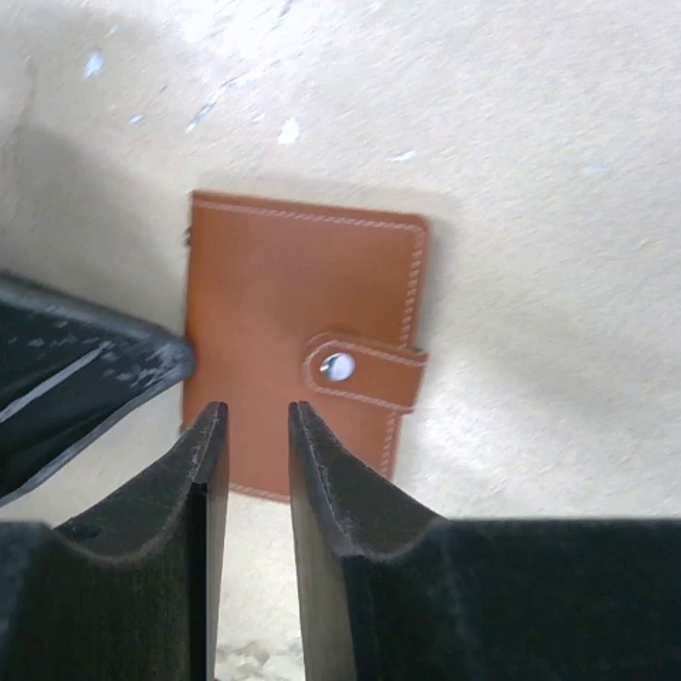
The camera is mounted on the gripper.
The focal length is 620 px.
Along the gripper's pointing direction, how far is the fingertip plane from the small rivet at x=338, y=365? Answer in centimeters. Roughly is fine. around 4 cm
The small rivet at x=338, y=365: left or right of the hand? right
